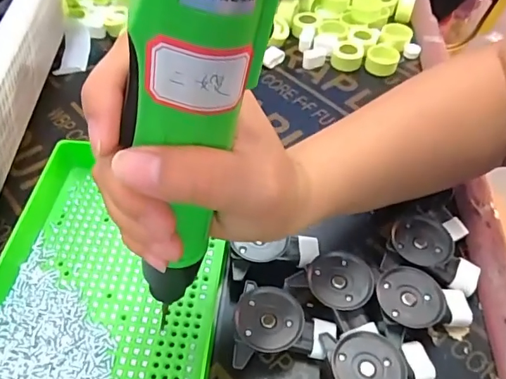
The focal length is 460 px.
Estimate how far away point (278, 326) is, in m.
0.278
